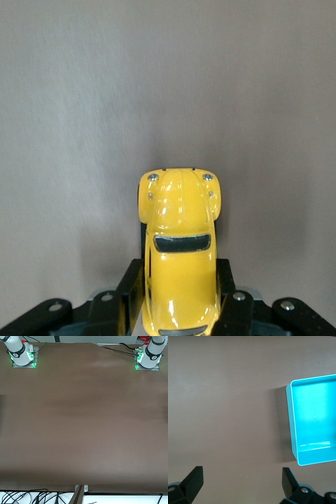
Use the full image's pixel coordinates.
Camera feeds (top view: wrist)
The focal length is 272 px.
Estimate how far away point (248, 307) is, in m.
0.109
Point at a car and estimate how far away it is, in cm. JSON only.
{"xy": [178, 245], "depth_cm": 13.5}
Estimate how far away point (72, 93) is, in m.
0.158
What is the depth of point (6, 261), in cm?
15.8
